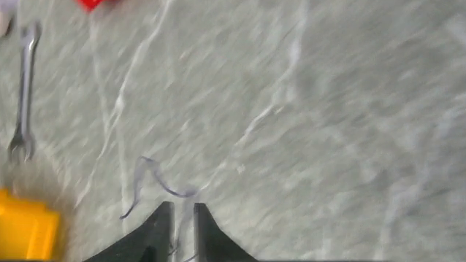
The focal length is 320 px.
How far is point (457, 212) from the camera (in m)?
0.256
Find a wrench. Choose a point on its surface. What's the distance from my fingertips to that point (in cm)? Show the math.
Where the fingertips would meet: pixel (182, 207), depth ≈ 14.9 cm
Wrench: pixel (25, 88), depth ≈ 49.5 cm
Forward = object depth - fingertip depth = 49.5 - 14.9 = 34.6 cm
Right of the fingertips ≈ -26.0 cm
Down from the fingertips ≈ -14.2 cm
Total distance = √(forward² + right² + down²) = √(34.6² + (-26.0)² + (-14.2)²) = 45.5 cm
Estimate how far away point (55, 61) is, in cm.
47.3
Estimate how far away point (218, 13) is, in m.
0.360
